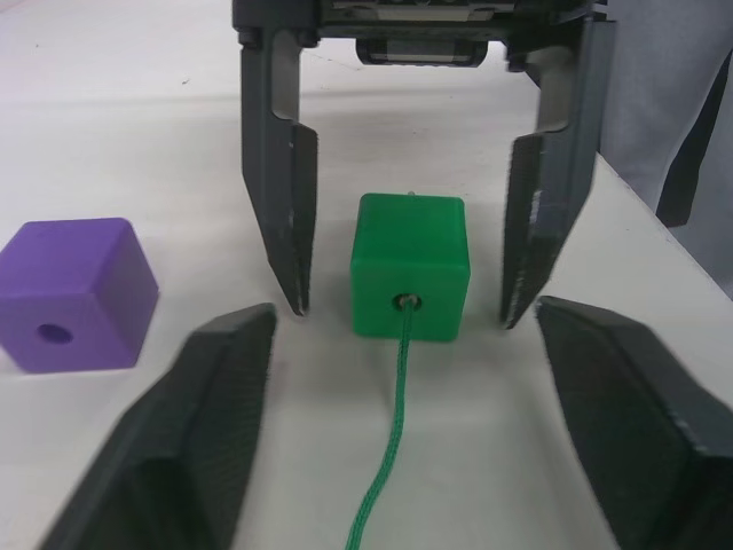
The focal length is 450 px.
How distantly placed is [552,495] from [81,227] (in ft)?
0.421

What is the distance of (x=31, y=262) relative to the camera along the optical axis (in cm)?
10.7

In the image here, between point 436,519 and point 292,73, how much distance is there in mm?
107

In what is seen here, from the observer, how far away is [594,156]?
0.101 m

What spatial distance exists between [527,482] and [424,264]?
5.2 centimetres

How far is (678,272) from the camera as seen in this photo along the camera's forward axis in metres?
0.147

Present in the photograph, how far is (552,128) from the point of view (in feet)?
0.341

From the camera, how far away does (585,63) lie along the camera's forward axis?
9.7cm

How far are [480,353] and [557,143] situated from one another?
2.19 inches

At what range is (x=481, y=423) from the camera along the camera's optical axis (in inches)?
4.18

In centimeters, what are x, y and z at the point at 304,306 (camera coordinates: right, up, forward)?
(-1.7, -0.9, 12.5)

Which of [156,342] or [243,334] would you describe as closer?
[243,334]

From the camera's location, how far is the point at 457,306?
0.369ft

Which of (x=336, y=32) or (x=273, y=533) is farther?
(x=336, y=32)

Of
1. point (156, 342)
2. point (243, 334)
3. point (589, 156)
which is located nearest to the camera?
point (243, 334)

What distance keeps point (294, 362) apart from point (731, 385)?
11.2 centimetres

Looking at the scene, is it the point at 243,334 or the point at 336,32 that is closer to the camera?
the point at 243,334

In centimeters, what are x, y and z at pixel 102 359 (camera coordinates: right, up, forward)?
(-6.8, -2.2, 11.6)

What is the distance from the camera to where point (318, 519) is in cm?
9.0

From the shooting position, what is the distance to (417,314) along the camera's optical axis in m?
0.116

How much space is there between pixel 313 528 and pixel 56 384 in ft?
0.258

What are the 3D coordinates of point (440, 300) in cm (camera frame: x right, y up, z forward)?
(1.8, -0.7, 11.2)

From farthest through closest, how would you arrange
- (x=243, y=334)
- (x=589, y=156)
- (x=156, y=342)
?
(x=156, y=342) → (x=589, y=156) → (x=243, y=334)
